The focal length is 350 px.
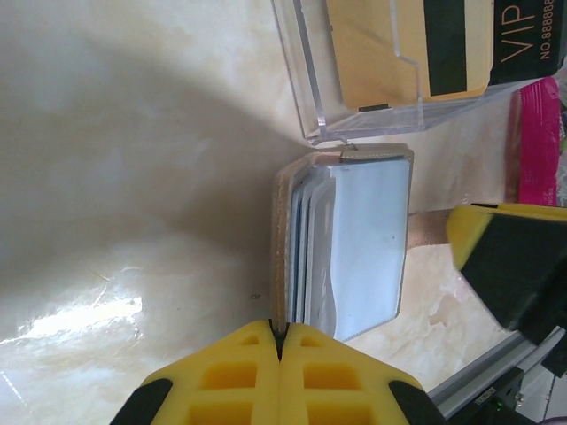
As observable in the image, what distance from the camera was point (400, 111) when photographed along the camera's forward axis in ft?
0.472

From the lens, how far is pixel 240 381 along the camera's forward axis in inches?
2.84

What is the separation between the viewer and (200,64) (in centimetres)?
12.0

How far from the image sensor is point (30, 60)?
0.092m

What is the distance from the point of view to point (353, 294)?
0.169 metres

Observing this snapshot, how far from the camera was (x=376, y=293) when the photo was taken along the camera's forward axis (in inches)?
7.12

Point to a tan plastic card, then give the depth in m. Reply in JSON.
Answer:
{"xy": [370, 66], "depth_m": 0.143}

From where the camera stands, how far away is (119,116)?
0.354ft

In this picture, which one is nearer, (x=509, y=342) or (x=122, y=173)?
(x=122, y=173)

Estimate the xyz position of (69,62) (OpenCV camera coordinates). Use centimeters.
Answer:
(-5.9, -4.3, 9.7)

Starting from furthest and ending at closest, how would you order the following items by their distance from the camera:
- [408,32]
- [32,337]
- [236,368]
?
[408,32] > [32,337] > [236,368]

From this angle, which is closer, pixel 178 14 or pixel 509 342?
pixel 178 14

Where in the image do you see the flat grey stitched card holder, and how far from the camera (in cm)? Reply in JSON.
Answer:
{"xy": [359, 240], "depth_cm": 16.3}

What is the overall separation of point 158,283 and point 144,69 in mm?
73

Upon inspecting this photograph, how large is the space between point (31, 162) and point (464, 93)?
14.6 cm

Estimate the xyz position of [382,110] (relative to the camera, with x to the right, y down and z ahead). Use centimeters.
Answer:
(4.5, -4.5, 14.8)

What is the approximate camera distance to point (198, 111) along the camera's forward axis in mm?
123
